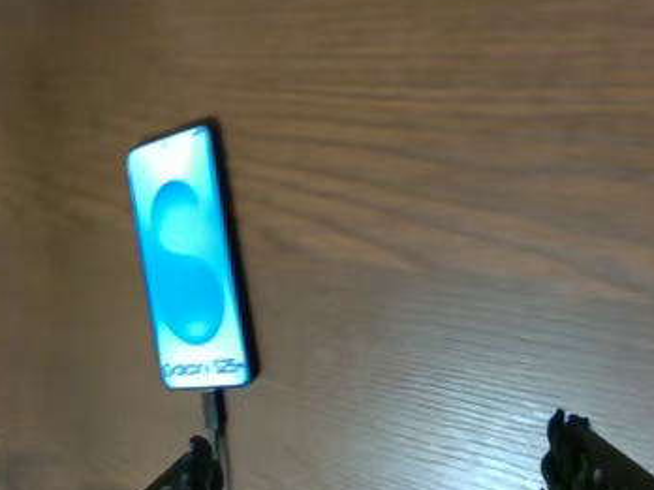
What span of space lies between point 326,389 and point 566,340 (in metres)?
0.135

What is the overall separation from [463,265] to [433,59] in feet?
0.332

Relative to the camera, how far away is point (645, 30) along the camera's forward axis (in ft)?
0.808

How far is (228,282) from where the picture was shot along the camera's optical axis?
0.359m

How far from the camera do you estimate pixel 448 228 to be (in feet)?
0.972

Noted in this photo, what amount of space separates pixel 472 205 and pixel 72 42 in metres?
0.308

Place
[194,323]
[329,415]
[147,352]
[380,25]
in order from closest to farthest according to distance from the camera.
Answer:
[380,25] < [329,415] < [194,323] < [147,352]

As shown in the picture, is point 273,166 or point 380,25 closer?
point 380,25

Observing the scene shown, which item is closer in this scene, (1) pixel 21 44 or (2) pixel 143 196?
(2) pixel 143 196

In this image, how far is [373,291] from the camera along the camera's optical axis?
1.051ft

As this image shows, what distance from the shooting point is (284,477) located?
0.358 m

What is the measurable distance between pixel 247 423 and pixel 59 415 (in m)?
0.184

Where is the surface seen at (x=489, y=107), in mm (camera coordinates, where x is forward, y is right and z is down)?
(282, 76, -64)

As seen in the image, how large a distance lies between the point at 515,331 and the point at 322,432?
0.128m

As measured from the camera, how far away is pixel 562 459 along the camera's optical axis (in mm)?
82

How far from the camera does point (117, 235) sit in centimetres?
42.2

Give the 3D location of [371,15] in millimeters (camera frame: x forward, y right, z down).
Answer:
(313, 23, -116)

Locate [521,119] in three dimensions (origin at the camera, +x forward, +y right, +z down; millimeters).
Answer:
(275, 89, -57)

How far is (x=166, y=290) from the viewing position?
0.387m

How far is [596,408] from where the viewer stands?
10.37 inches

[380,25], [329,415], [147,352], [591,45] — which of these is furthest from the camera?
[147,352]

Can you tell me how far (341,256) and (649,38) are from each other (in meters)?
0.176

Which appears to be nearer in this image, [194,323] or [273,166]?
[273,166]
